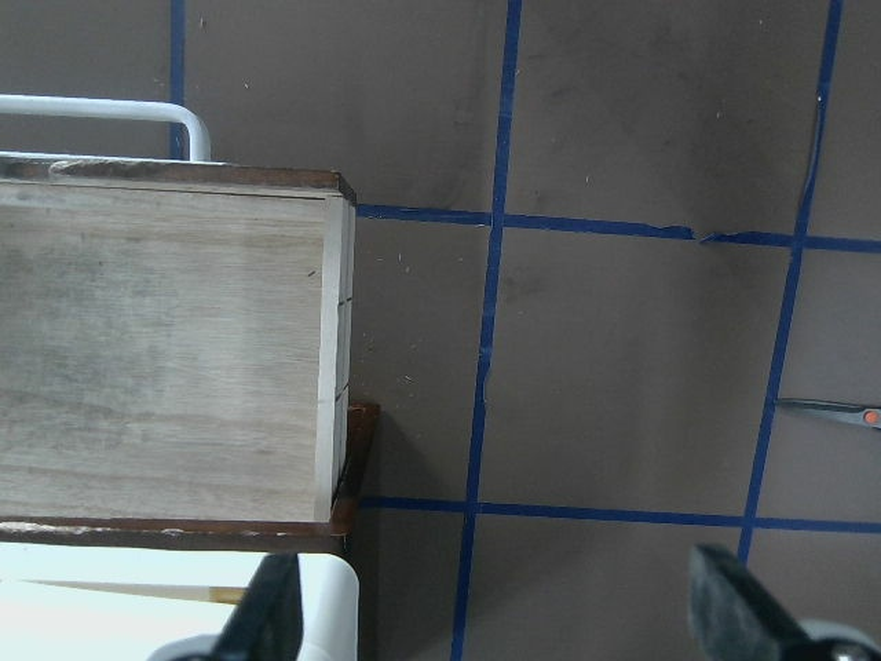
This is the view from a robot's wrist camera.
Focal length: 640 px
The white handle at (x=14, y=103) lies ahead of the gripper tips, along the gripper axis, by 19.1 centimeters.
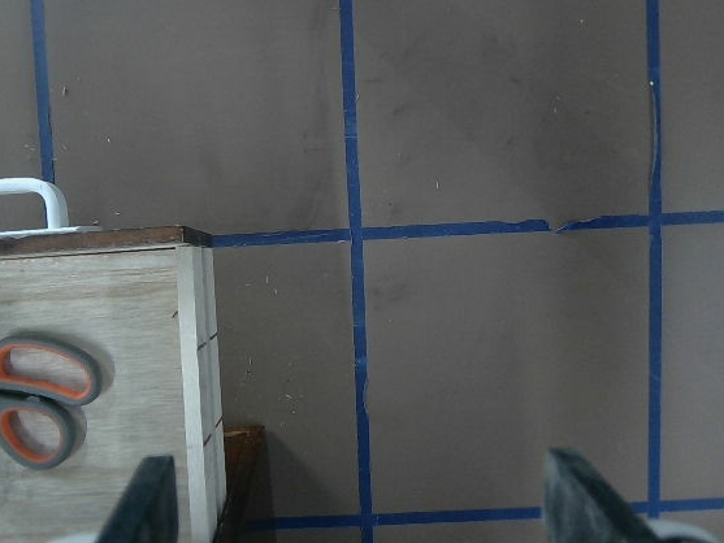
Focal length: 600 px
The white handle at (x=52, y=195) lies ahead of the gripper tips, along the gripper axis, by 18.3 centimeters.
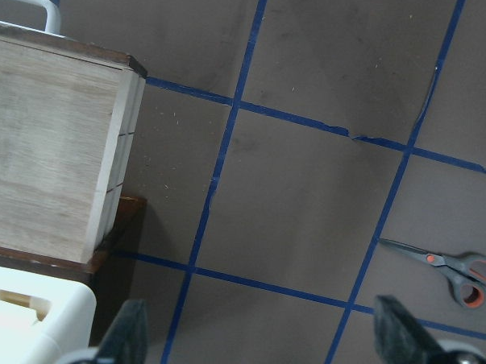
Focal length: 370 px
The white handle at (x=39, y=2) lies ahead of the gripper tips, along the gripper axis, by 17.5 centimeters.
